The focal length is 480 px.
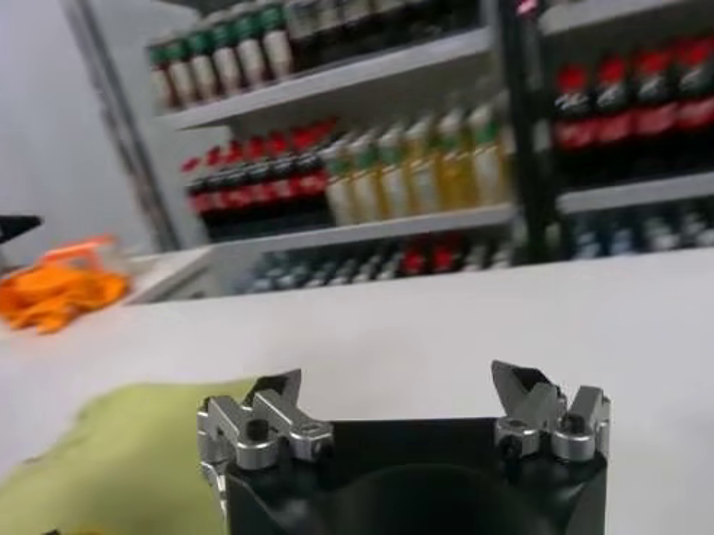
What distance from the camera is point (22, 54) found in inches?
84.28

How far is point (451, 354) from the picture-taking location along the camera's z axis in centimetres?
45.1

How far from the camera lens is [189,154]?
6.416 ft

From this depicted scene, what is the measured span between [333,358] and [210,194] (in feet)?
3.112

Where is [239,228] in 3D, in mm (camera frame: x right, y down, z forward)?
(-320, -105, 1343)

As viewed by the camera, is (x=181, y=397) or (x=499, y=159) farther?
(x=499, y=159)

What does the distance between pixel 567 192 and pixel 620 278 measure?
0.532m

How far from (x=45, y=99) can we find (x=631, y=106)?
2.327 meters

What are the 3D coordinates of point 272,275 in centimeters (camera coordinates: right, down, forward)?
(-24.3, 2.4, 141.9)

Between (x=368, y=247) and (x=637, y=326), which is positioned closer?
(x=637, y=326)

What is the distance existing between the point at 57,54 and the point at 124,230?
0.764m

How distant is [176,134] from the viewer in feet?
6.451

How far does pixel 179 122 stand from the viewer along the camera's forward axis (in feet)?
4.239

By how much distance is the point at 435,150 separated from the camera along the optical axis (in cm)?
109.3

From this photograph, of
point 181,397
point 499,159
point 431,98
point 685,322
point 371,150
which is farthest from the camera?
point 431,98

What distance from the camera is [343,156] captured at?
117.8 centimetres

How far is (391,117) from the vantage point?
137.2 centimetres

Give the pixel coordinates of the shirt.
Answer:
(121, 452)
